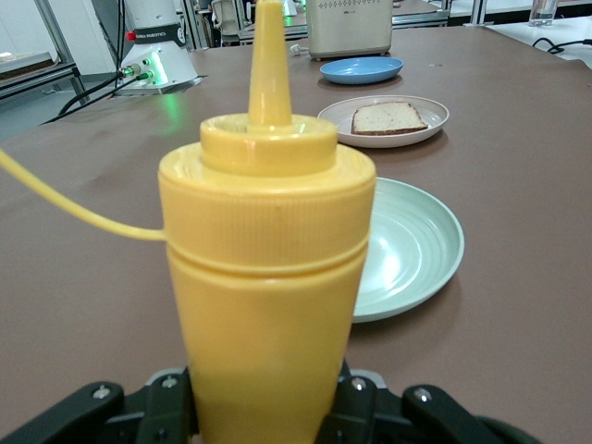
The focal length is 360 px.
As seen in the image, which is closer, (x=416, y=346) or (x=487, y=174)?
(x=416, y=346)

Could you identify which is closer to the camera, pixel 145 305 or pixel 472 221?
pixel 145 305

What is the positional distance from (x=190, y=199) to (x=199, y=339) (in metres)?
0.039

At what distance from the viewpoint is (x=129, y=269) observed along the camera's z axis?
0.333m

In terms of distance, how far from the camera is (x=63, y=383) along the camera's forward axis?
23.9cm

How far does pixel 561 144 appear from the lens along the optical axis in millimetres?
456

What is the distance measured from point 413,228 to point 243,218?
28.1cm

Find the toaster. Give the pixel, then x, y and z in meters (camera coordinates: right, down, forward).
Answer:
(349,26), at (0.147, -0.570, 1.027)

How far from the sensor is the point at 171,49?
0.953m

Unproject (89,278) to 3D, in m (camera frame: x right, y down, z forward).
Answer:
(-0.194, 0.051, 0.329)

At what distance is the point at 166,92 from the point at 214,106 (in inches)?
10.59

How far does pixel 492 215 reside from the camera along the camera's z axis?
34.5cm

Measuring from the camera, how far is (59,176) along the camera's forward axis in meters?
0.540

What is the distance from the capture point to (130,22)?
0.949 meters

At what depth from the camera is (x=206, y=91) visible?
898 millimetres

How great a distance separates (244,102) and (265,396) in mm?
762

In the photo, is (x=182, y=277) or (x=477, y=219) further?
(x=477, y=219)

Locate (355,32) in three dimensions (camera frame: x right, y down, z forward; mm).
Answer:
(167, -555, 1035)
